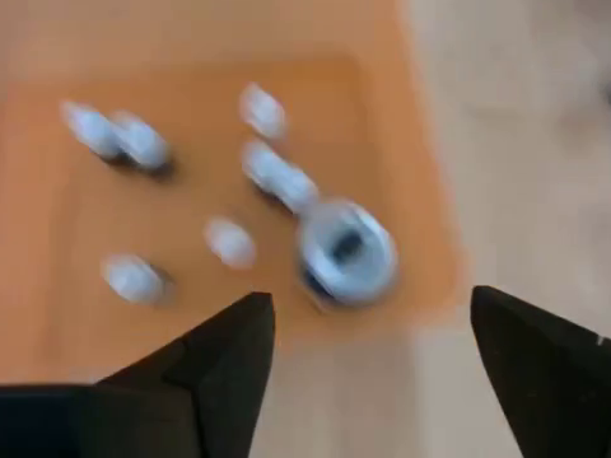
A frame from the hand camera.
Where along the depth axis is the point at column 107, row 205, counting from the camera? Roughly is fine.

It's about 0.23 metres away.

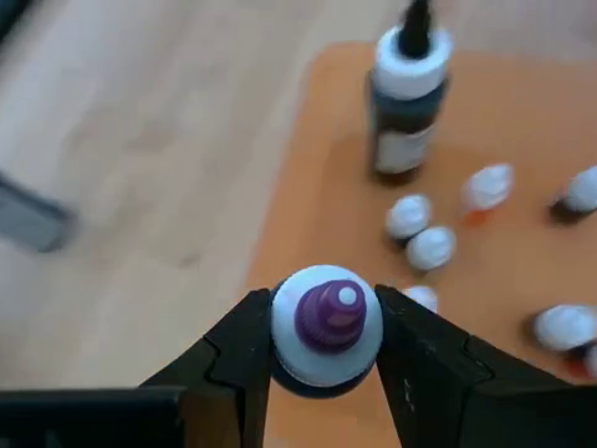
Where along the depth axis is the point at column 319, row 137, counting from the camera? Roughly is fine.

It's about 0.26 metres away.

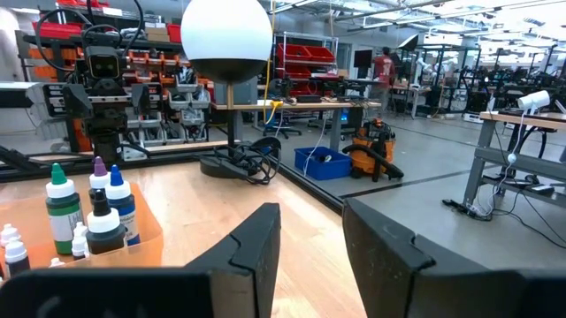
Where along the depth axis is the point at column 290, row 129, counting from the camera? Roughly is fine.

It's about 4.41 metres away.

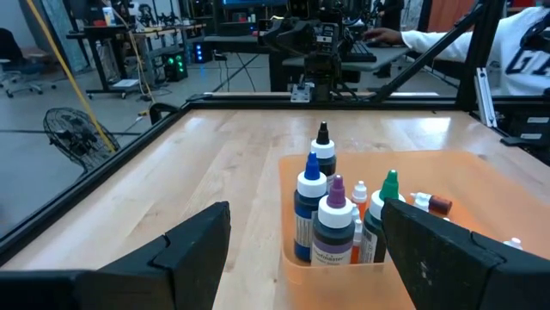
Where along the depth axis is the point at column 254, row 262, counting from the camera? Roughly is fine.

It's about 0.30 metres away.

